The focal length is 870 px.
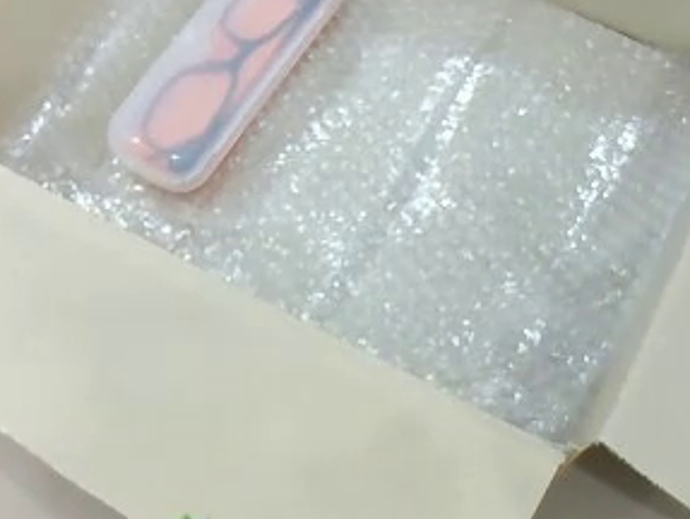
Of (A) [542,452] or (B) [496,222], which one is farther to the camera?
(B) [496,222]

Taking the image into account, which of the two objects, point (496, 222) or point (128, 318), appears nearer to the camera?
point (128, 318)

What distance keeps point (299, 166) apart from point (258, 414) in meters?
0.16

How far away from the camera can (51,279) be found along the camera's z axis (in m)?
0.38

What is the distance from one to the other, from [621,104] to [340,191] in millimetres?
159

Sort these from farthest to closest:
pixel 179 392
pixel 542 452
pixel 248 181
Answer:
pixel 248 181 > pixel 179 392 > pixel 542 452

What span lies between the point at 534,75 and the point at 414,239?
4.64 inches

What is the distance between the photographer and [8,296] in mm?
388

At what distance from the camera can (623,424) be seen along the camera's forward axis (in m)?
0.30

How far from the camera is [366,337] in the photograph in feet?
1.37

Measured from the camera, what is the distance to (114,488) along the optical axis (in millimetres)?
385

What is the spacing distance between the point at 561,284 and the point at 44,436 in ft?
0.86

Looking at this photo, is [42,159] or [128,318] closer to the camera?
[128,318]

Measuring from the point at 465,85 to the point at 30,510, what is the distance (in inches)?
12.69

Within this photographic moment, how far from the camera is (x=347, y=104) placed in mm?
468

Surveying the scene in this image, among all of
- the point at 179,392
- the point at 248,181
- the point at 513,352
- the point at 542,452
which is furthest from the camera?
the point at 248,181

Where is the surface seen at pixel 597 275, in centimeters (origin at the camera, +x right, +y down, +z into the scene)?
(12.4, 0.7, 41.7)

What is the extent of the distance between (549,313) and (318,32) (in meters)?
0.20

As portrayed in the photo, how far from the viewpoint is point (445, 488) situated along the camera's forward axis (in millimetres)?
321

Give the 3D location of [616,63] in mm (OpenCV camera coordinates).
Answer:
(149, -111, 461)

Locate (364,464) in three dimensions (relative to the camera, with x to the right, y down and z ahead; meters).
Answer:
(0.007, 0.080, 0.333)

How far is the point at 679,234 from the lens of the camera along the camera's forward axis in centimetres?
33.5

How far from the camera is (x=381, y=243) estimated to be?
1.428 feet
